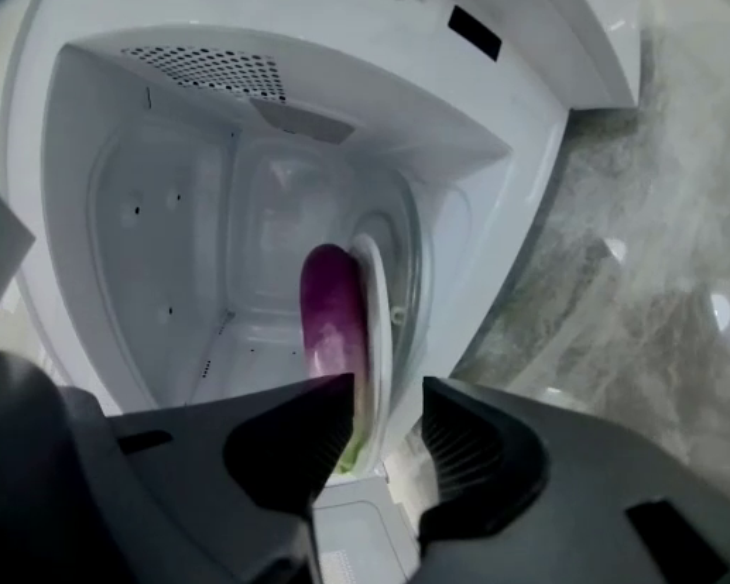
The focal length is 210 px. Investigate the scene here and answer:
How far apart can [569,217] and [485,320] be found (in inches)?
3.25

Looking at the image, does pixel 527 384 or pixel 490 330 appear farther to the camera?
pixel 490 330

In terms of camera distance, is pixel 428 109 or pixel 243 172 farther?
pixel 243 172

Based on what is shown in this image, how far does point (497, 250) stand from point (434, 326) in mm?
54

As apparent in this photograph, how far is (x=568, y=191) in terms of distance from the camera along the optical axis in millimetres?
78

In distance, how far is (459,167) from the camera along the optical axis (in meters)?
0.091

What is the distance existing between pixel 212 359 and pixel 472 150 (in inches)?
13.41

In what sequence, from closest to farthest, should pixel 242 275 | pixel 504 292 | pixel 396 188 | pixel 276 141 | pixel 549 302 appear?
pixel 549 302 < pixel 504 292 < pixel 396 188 < pixel 276 141 < pixel 242 275

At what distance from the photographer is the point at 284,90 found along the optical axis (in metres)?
0.079

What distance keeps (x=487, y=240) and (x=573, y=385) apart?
0.285ft

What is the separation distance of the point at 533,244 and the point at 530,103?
7.6cm

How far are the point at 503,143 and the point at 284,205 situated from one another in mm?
288

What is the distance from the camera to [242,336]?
302 mm

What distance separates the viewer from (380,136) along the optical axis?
111 mm

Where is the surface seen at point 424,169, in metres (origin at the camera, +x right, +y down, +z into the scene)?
(0.037, -0.079, 0.121)

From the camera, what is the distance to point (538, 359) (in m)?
0.094

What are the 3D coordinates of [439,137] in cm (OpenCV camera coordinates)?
(3.3, -7.0, 7.9)

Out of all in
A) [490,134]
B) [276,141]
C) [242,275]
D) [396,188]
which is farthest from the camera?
[242,275]

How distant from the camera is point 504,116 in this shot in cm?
5.5

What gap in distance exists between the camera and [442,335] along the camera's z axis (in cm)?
11.5

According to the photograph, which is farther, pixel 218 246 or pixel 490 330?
pixel 218 246

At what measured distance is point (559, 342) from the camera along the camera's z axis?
83 mm

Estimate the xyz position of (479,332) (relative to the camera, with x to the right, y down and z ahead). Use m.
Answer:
(0.078, 0.029, 0.134)
